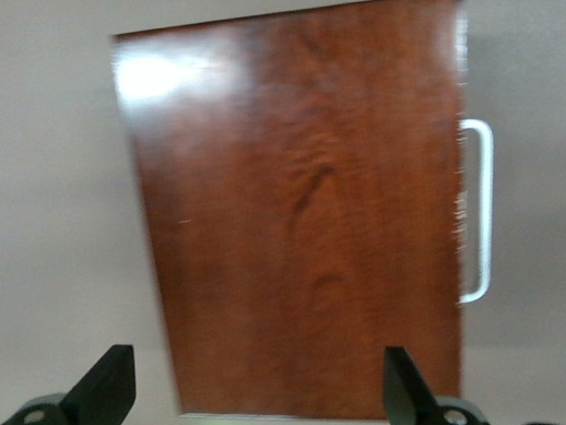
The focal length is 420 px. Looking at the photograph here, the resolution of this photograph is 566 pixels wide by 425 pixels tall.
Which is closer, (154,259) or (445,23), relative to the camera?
(445,23)

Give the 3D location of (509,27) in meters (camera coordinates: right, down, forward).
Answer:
(0.254, -0.207, 0.466)

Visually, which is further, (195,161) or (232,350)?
(232,350)

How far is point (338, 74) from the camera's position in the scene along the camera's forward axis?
12.06 inches

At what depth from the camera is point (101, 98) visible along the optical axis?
0.562 metres

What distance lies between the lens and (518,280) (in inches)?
21.14

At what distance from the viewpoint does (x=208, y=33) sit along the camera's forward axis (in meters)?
0.314

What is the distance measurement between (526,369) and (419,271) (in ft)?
1.179

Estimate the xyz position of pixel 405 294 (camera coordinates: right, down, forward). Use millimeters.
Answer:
(99, 66, 341)

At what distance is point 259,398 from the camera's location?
389mm

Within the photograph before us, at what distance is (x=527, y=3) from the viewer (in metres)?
0.458

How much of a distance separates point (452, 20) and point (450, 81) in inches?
1.60

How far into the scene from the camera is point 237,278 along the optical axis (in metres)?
0.360

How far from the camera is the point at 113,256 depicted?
62.1 centimetres

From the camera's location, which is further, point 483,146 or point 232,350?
point 483,146

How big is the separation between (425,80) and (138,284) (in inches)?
19.59

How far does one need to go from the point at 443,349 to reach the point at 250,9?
42.5 cm
